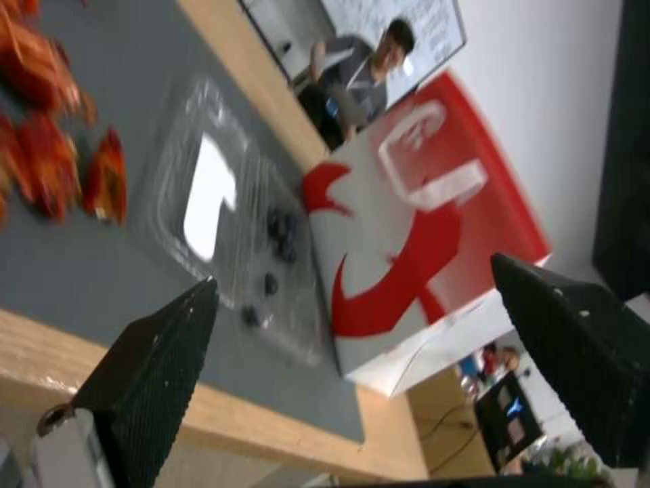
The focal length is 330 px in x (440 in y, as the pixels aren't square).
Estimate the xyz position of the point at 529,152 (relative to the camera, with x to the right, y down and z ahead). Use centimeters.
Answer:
(216.0, -75.8, 343.5)

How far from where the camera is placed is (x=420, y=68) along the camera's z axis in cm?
286.9

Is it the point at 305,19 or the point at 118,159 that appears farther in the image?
the point at 305,19

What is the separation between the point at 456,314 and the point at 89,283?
1.227 feet

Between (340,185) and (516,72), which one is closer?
(340,185)

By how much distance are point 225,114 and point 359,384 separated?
33.1 centimetres

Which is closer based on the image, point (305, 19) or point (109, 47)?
point (109, 47)

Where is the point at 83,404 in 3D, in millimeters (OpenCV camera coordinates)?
(-49, 24, 66)

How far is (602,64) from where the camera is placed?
2.98 metres

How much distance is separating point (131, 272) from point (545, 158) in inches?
163.91

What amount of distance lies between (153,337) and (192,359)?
0.02 meters

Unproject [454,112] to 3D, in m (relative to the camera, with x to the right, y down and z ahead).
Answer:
(0.179, -0.140, 0.451)

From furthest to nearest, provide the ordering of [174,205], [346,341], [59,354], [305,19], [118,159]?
[305,19] > [346,341] > [174,205] > [118,159] > [59,354]

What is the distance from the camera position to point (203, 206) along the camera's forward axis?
30.1 centimetres

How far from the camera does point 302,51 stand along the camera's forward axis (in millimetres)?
2852

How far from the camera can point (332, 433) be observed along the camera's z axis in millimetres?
348

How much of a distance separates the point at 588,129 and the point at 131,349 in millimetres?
4349

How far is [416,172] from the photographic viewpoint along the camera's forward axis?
1.544ft

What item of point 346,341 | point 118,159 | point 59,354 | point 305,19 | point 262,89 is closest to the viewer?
point 59,354

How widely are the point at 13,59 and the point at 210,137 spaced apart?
18.9cm

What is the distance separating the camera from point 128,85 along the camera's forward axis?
274mm

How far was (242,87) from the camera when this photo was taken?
49.3 cm

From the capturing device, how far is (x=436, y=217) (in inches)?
17.17
